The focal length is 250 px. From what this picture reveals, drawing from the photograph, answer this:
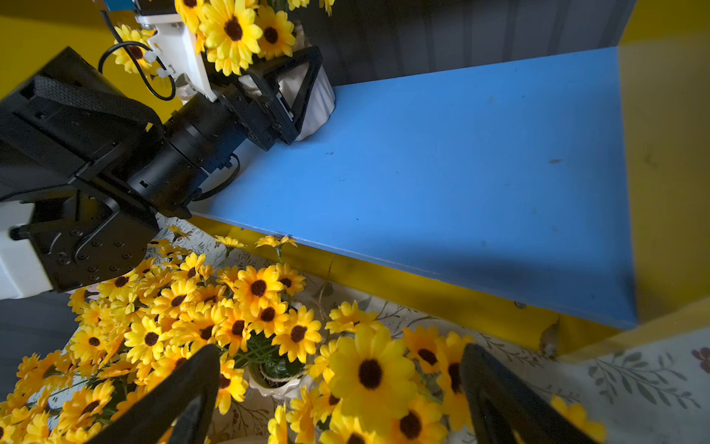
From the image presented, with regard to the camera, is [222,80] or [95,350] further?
[95,350]

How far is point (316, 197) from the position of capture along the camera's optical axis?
239 mm

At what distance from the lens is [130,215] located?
0.211m

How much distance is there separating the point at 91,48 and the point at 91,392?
346 mm

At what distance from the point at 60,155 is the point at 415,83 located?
0.989 feet

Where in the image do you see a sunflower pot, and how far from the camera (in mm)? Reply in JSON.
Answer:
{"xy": [320, 99], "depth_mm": 278}

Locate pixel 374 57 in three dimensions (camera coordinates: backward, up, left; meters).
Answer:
(-0.478, 0.286, -0.058)

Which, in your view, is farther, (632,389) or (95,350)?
(95,350)

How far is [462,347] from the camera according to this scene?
124 mm

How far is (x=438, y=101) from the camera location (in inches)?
9.33

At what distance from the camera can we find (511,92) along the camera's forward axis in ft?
0.684

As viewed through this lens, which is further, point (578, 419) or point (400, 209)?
point (400, 209)

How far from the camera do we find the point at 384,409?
0.109m

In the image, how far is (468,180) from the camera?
186 millimetres

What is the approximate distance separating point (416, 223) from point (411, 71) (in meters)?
0.399

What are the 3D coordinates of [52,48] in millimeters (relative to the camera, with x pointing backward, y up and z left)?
(-268, 171, 315)

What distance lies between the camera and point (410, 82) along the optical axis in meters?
0.266

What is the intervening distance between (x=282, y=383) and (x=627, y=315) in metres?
0.240
